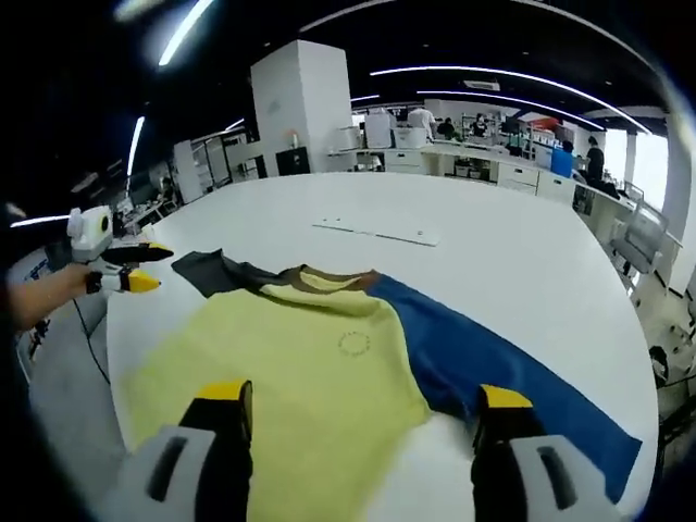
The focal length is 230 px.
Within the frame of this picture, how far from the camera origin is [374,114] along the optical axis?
1.933m

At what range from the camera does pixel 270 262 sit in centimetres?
41.2

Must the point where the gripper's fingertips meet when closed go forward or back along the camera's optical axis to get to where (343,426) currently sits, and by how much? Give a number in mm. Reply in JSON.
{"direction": "forward", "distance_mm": 39}

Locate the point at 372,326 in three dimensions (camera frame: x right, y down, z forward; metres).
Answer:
(0.015, 0.053, 0.255)

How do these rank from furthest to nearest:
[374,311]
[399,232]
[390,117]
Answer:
[390,117] → [399,232] → [374,311]

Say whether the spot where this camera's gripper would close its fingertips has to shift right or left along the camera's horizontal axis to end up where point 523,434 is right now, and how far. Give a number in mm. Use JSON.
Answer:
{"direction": "right", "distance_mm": 47}

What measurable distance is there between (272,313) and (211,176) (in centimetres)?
661.0

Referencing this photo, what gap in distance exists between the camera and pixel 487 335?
0.735 feet

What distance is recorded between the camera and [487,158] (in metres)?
1.716

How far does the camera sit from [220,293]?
1.132 feet

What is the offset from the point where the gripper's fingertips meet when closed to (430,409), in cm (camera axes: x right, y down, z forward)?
(5.1, 5.9, 4.5)

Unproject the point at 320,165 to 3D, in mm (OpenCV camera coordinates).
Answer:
(-484, -1427, 2602)

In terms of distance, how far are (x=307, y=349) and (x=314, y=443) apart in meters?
0.106

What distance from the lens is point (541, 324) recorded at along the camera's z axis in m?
0.224

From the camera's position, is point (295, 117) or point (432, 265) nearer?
point (432, 265)

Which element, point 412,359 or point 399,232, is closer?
point 412,359

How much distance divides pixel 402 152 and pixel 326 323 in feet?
7.316

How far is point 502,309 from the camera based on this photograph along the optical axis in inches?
10.11

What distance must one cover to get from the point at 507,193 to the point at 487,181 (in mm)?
3899

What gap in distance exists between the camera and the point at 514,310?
252 millimetres

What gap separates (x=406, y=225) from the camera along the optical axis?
48.1 cm

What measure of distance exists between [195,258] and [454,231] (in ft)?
2.034

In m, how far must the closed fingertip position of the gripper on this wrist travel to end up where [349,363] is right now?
0.100

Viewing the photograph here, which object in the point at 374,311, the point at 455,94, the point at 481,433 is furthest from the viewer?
the point at 455,94

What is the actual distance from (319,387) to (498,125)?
242.76 inches

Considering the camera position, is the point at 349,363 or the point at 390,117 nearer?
the point at 349,363

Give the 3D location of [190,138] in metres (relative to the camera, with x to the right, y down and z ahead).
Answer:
(-4.389, -3.688, 3.929)
